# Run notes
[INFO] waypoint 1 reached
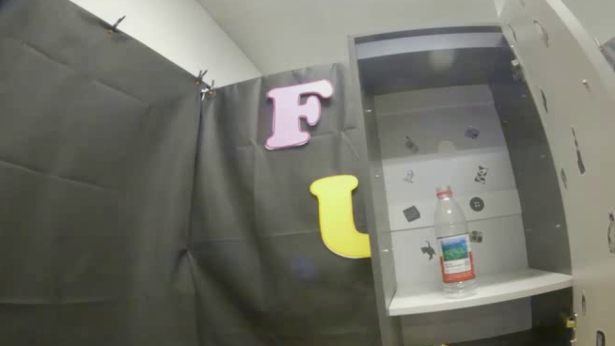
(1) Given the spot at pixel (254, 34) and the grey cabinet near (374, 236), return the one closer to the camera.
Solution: the grey cabinet near (374, 236)
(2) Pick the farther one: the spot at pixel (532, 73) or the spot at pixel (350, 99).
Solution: the spot at pixel (350, 99)
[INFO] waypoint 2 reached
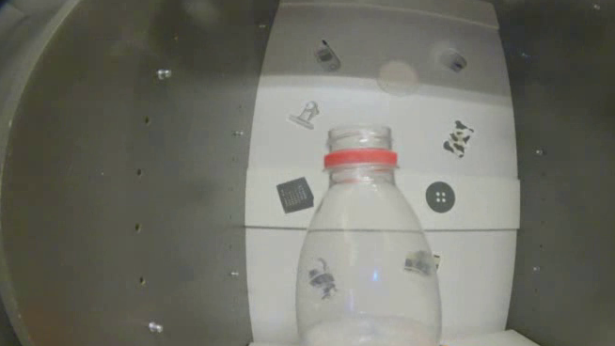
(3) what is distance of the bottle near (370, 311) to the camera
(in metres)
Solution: approx. 0.092 metres
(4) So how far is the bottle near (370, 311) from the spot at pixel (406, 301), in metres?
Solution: approx. 0.014 metres
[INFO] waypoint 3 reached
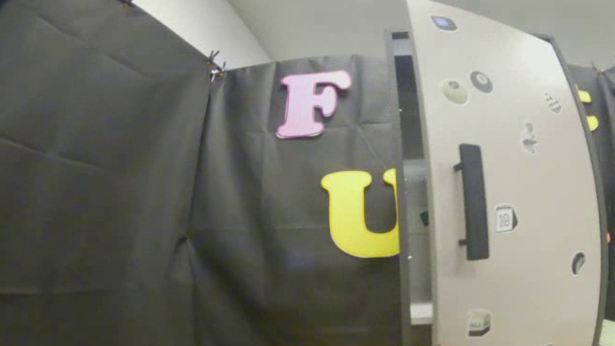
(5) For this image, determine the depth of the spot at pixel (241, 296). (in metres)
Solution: approx. 1.008 metres
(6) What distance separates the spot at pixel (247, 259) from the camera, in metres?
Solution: approx. 1.045 metres
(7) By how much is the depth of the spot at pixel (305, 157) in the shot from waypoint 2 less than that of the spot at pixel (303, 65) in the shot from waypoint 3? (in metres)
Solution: 1.022 metres
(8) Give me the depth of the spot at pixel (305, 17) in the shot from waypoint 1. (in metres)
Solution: approx. 2.490 metres
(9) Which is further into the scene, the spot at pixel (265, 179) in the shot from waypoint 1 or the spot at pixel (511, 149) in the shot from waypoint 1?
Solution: the spot at pixel (265, 179) in the shot from waypoint 1
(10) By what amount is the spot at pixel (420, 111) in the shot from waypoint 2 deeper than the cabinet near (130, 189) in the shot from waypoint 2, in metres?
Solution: approx. 0.240 metres
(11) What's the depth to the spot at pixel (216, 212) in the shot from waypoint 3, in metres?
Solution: approx. 1.141 metres
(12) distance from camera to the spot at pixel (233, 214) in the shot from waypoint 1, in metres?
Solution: approx. 1.175 metres
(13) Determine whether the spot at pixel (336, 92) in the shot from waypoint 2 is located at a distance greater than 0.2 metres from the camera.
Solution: yes
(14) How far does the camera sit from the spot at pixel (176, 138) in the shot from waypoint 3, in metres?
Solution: approx. 1.183 metres
